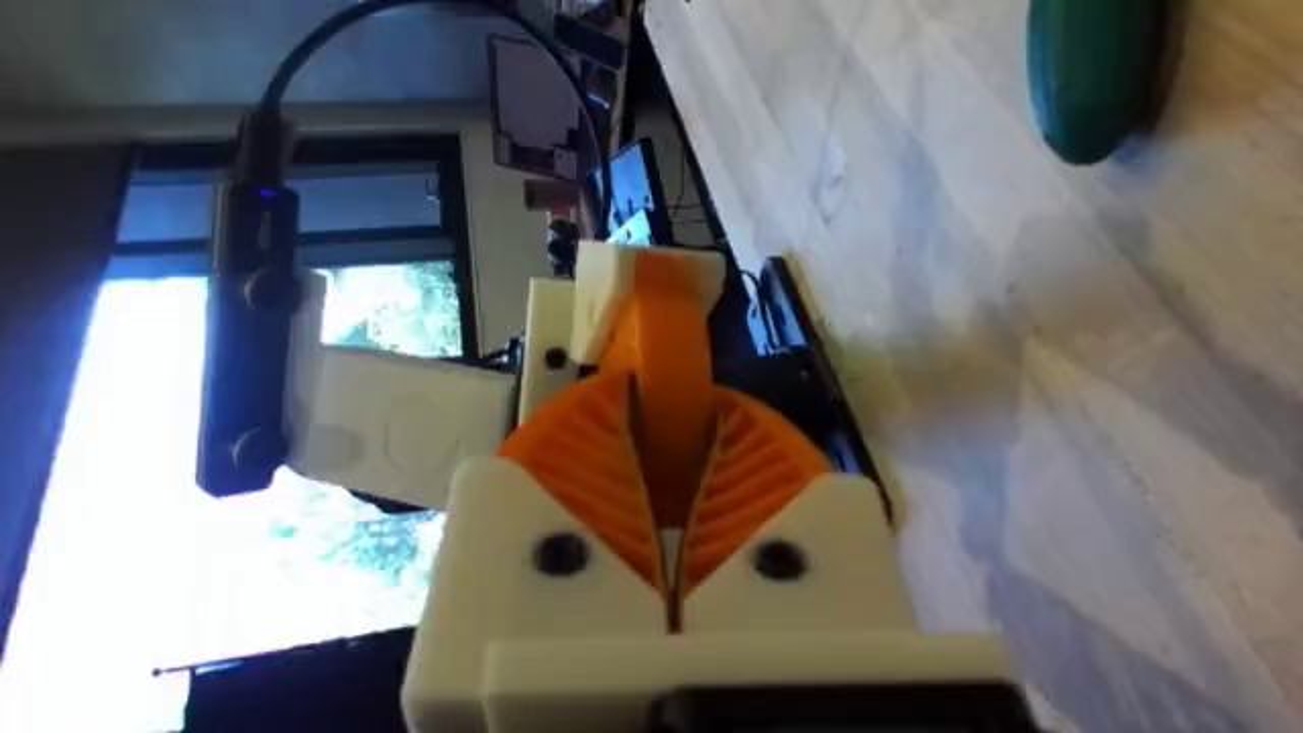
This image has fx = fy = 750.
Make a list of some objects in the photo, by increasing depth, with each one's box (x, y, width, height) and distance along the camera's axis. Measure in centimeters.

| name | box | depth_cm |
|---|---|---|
| green cucumber | [1028, 0, 139, 165] | 21.2 |
| black monitor | [584, 138, 90, 108] | 80.4 |
| window | [0, 143, 474, 590] | 224.9 |

